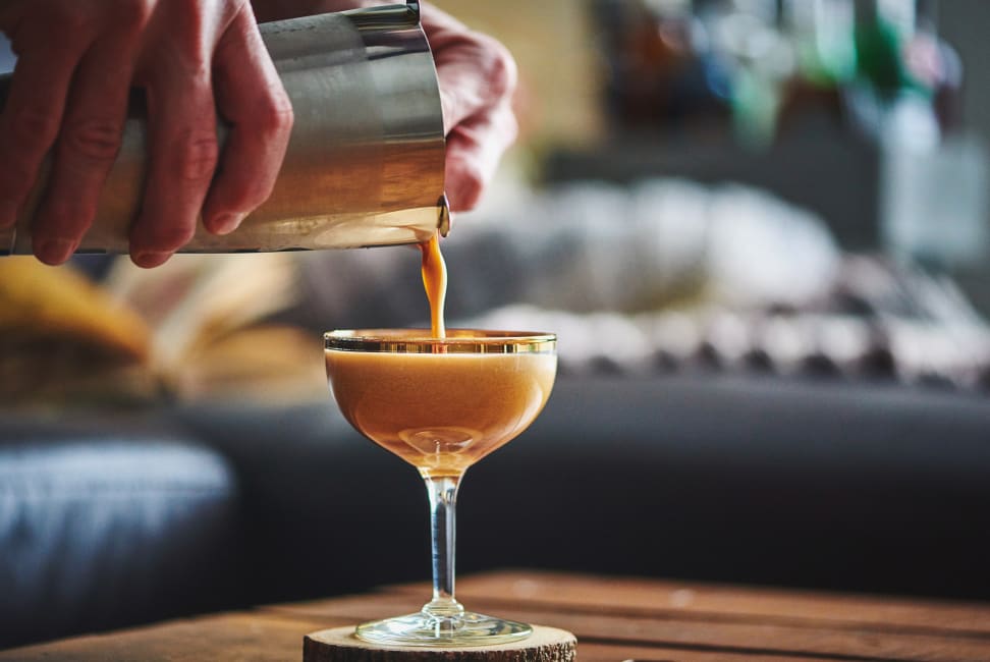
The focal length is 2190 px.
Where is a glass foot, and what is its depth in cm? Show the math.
Location: (442, 629)
Opposite edges: (354, 631), (532, 629)
Span in pixels = sqrt((532 - 354)^2 + (631 - 629)^2) = 178 px
True span ≈ 7.0 cm
Depth = focal length * true span / span in pixels = 2190 * 7.0 / 178 = 86.1 cm
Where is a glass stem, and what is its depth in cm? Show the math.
Location: (443, 547)
Opposite edges: (442, 477), (444, 619)
Span in pixels = sqrt((444 - 442)^2 + (619 - 477)^2) = 142 px
True span ≈ 5.7 cm
Depth = focal length * true span / span in pixels = 2190 * 5.7 / 142 = 87.9 cm
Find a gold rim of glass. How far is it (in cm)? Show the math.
Location: (441, 345)
Opposite edges: (323, 337), (555, 343)
Span in pixels = sqrt((555 - 323)^2 + (343 - 337)^2) = 232 px
True span ≈ 9.1 cm
Depth = focal length * true span / span in pixels = 2190 * 9.1 / 232 = 85.9 cm
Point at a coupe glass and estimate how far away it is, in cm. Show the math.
Location: (440, 439)
Opposite edges: (440, 338), (443, 644)
Span in pixels = sqrt((443 - 440)^2 + (644 - 338)^2) = 306 px
True span ≈ 12.1 cm
Depth = focal length * true span / span in pixels = 2190 * 12.1 / 306 = 86.6 cm
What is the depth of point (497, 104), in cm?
97.2
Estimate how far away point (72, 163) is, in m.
0.773
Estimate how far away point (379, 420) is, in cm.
87.5
